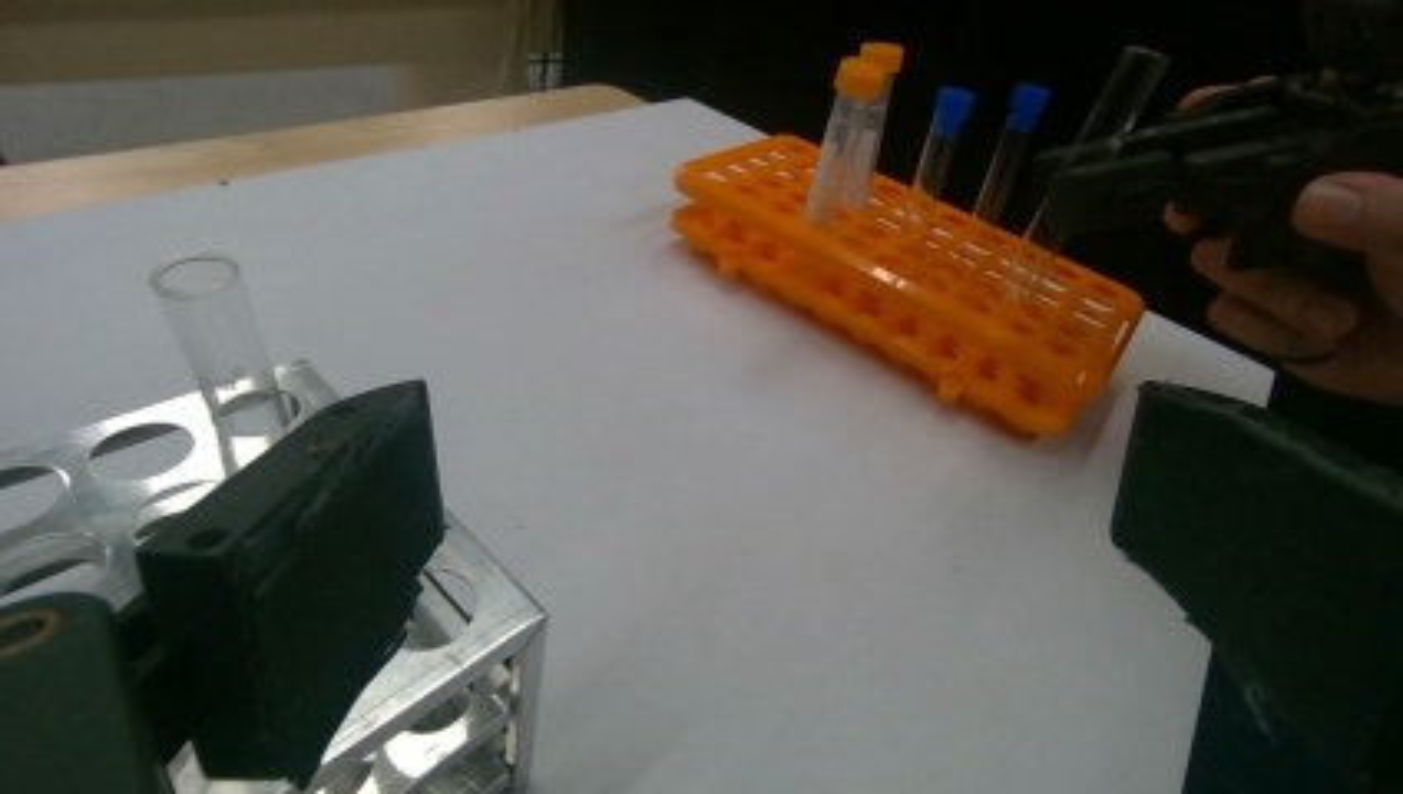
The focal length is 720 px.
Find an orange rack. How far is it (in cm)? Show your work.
Pixel: (924, 289)
Edges: (680, 176), (1108, 379)
Size in pixels = √((1108 − 680)² + (379 − 176)²) = 474 px
Actual size ≈ 23.7 cm
Distance from the camera = focal length × actual size ÷ size in pixels = 720 × 23.7 ÷ 474 = 36.0 cm
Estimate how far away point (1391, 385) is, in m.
0.274
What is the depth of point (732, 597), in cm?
24.5
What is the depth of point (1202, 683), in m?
0.255
